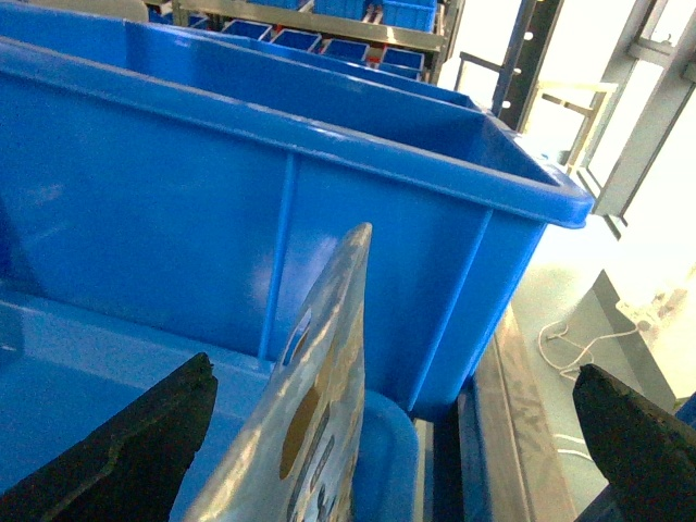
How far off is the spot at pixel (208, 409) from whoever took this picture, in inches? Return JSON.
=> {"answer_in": 3.7}
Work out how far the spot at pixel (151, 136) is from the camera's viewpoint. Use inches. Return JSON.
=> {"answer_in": 8.8}
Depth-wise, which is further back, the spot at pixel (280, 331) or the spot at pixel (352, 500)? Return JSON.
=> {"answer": "spot at pixel (280, 331)"}
